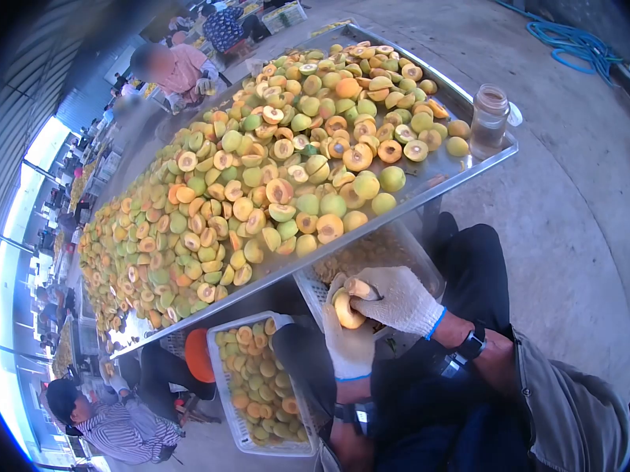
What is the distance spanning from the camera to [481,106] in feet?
1.20

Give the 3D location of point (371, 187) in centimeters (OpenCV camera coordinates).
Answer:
(12.6, -11.1, 53.1)

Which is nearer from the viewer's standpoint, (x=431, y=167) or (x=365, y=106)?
(x=431, y=167)

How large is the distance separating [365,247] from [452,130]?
532 mm

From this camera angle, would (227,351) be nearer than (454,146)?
No

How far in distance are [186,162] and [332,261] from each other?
65.6 centimetres

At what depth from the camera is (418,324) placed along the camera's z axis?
30.1 centimetres

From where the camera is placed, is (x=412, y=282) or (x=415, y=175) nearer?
(x=412, y=282)

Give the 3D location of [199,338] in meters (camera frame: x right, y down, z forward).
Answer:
(-0.536, 0.461, 0.953)

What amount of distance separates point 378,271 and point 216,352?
795 mm

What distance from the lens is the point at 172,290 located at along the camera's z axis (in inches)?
28.74

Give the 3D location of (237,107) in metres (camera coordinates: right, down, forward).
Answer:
(-0.270, -0.437, 0.717)

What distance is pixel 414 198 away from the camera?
0.50 meters

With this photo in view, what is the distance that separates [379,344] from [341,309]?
0.61 meters

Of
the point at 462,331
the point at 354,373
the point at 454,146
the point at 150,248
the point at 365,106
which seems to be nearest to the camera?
the point at 462,331

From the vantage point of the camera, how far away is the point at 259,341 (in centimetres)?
77.2

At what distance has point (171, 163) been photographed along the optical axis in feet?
2.26

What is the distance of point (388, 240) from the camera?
2.937 feet

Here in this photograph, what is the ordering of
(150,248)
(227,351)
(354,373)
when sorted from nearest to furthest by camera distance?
(354,373)
(150,248)
(227,351)

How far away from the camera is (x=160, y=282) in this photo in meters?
0.69

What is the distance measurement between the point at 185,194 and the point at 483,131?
0.82 meters

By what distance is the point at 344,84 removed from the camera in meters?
0.66

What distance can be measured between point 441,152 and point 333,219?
0.35 meters
